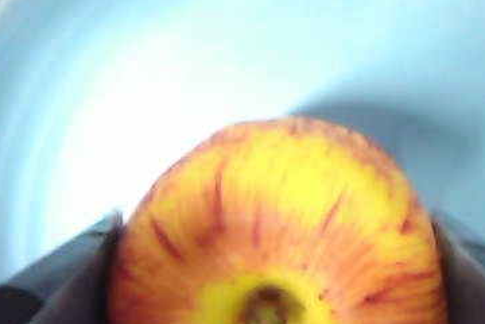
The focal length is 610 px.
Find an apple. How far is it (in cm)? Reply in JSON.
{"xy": [276, 259], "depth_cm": 9.5}
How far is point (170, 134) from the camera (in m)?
0.17
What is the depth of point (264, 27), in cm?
16.8
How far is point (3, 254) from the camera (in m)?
0.17
